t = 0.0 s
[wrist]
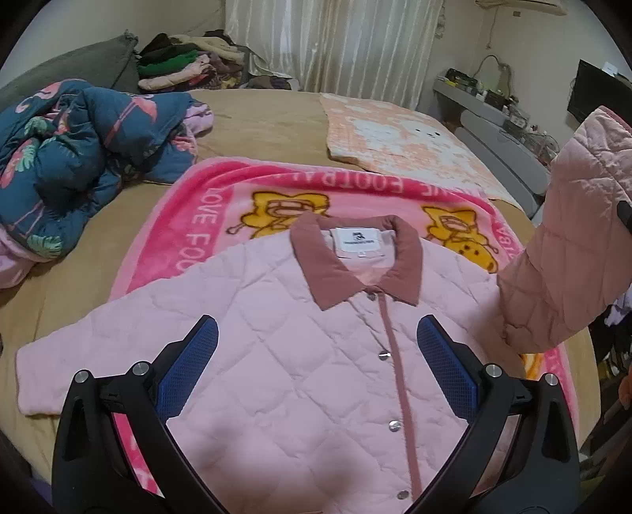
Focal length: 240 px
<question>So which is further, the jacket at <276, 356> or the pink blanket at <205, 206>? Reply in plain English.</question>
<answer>Farther: the pink blanket</answer>
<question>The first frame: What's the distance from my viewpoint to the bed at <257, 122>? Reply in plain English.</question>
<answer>Roughly 852 millimetres from the viewpoint.</answer>
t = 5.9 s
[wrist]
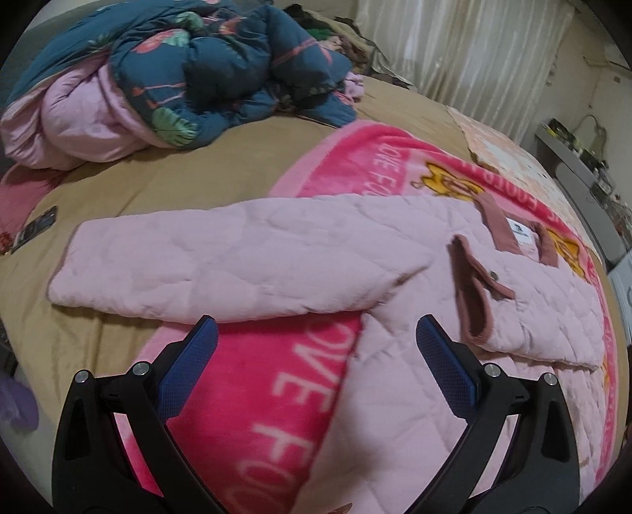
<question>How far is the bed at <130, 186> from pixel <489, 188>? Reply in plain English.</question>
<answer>That's roughly 791 millimetres.</answer>
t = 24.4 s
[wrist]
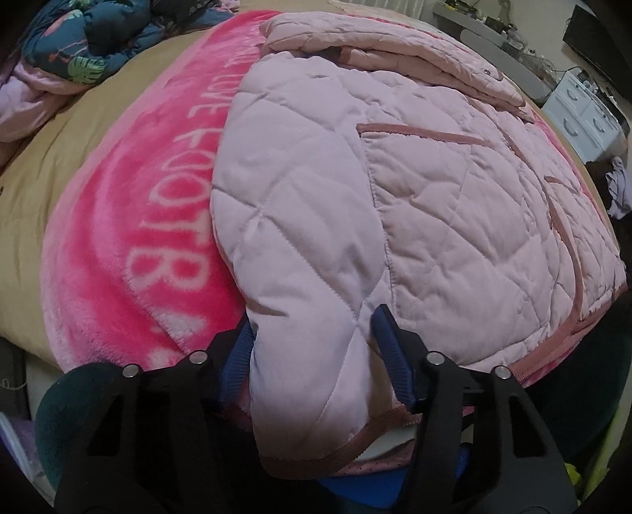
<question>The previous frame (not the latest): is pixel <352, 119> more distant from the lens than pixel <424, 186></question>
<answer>yes</answer>
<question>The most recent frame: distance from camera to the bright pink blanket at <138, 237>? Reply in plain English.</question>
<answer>The camera is 124 millimetres from the bright pink blanket at <138, 237>.</answer>
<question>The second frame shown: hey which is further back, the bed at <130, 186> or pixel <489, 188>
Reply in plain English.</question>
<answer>It would be pixel <489, 188>.</answer>
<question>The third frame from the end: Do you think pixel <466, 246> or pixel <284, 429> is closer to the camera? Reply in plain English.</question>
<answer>Going with pixel <284, 429>.</answer>
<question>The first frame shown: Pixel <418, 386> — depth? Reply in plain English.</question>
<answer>Depth: 266 millimetres.</answer>
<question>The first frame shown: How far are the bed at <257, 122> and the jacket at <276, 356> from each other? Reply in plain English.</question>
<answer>They're about 878 millimetres apart.</answer>
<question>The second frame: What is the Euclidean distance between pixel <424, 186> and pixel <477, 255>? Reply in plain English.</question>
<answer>Looks like 234 millimetres.</answer>
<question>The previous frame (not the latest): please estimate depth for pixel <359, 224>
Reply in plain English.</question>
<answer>Somewhere near 273 millimetres.</answer>
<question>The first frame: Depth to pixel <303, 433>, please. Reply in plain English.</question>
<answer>Estimated at 218 millimetres.</answer>
